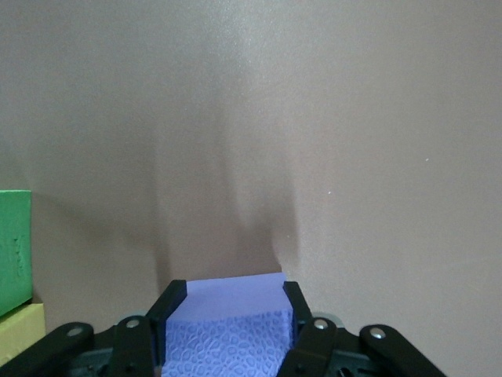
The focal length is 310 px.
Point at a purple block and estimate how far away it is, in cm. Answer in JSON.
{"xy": [227, 330], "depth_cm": 12.2}
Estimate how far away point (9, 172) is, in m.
0.169
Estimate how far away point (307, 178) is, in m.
0.187
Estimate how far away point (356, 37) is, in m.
0.187
